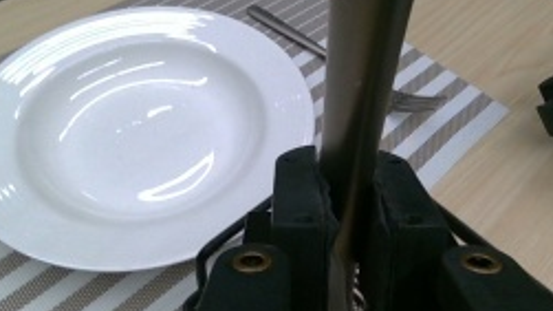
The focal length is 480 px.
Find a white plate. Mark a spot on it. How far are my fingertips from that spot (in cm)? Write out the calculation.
Where the fingertips would meet: at (340, 197), depth ≈ 11.4 cm
White plate: at (133, 122), depth ≈ 32.4 cm
Ahead = object depth - fingertip depth = 32.4 - 11.4 = 21.0 cm
Right of the fingertips ≈ -12.2 cm
Down from the fingertips ≈ -3.7 cm
Straight-line distance = √(ahead² + right² + down²) = √(21.0² + (-12.2)² + (-3.7)²) = 24.6 cm
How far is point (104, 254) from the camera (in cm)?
23.9
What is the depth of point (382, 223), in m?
0.082
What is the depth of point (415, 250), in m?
0.078
